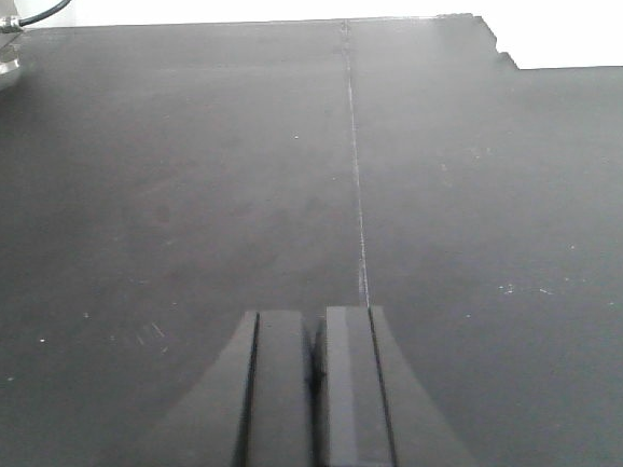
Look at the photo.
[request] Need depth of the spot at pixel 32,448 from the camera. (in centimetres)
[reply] about 24.9 cm
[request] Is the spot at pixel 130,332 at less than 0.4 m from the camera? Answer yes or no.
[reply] yes
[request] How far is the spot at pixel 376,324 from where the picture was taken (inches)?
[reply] about 4.1 in
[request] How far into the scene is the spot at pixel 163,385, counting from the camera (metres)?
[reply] about 0.272 m
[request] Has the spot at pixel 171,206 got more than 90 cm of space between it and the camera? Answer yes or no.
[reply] no
